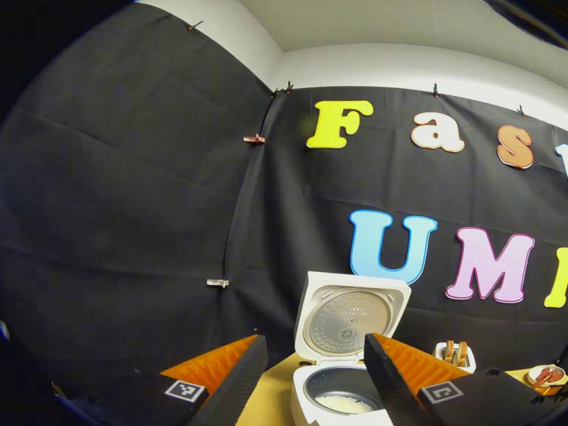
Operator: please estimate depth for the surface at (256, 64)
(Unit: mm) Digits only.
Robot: 1204
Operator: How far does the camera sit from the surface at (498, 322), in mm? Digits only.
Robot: 469
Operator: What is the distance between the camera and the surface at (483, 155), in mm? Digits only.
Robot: 664
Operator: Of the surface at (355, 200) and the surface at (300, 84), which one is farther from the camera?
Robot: surface at (300, 84)
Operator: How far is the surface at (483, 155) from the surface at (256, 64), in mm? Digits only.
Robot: 1418
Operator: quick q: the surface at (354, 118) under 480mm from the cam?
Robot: no
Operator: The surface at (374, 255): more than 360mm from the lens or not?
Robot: yes
